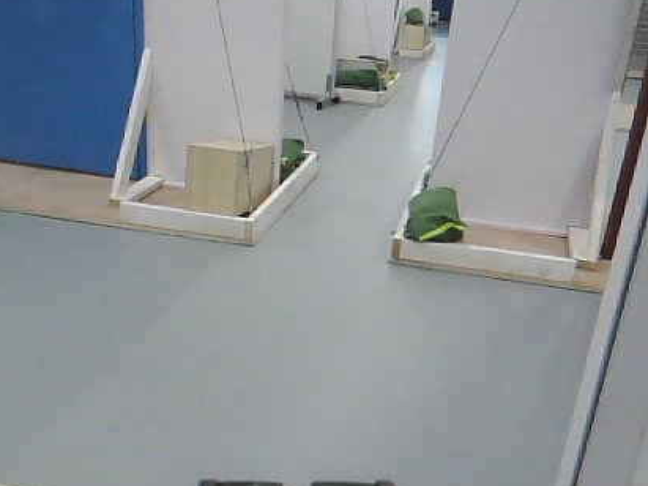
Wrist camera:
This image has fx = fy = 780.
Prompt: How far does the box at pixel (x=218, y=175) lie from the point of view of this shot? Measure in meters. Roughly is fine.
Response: 2.8 m

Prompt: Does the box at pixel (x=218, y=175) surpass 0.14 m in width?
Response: Yes

